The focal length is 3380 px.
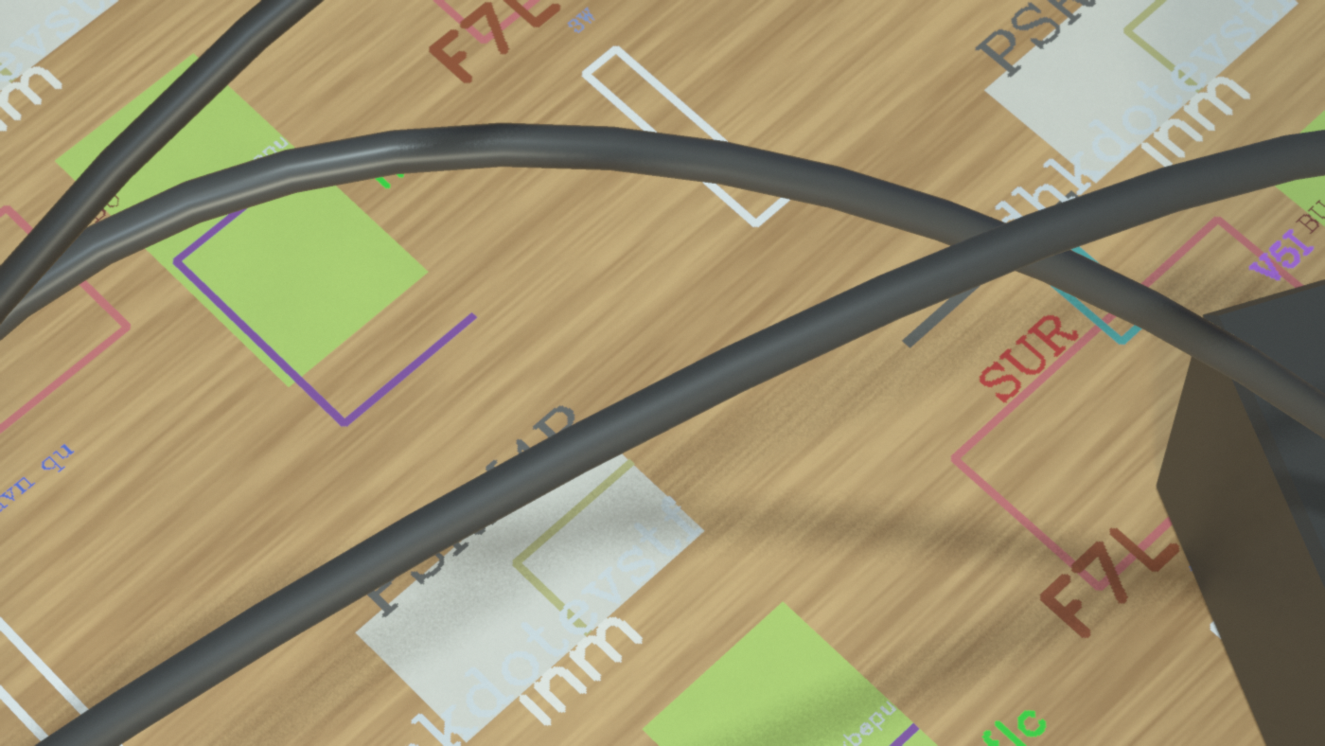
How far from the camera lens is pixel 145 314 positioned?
701 mm

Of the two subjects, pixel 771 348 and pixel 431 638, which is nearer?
pixel 771 348

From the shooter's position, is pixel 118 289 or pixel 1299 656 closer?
pixel 1299 656

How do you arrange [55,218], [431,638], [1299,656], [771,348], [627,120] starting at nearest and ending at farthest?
[55,218]
[771,348]
[1299,656]
[431,638]
[627,120]

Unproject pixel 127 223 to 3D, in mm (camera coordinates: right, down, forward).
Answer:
(-76, -21, 481)

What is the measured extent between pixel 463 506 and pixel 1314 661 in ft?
0.70

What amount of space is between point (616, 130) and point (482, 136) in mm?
20

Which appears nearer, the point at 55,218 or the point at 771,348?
the point at 55,218

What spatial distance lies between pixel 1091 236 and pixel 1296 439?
0.499 feet

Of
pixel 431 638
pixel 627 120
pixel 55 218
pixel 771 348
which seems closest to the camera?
pixel 55 218

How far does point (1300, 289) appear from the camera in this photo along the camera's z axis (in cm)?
61.5

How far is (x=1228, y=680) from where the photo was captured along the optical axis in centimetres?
66.1

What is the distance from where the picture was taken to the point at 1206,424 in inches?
24.85

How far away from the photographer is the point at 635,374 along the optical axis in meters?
0.69

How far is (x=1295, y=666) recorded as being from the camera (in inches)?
24.36

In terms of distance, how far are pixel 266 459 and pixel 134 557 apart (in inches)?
1.30

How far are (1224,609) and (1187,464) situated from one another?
2.9 centimetres

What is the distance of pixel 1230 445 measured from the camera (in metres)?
0.62

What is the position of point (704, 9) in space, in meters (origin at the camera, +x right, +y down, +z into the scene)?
(0.009, -0.079, 0.734)

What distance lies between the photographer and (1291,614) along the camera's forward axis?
61.2 cm

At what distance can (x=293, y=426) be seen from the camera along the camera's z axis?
68.8 cm

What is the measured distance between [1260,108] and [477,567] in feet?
0.64

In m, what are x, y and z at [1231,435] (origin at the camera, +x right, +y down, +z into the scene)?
(0.104, 0.011, 0.617)
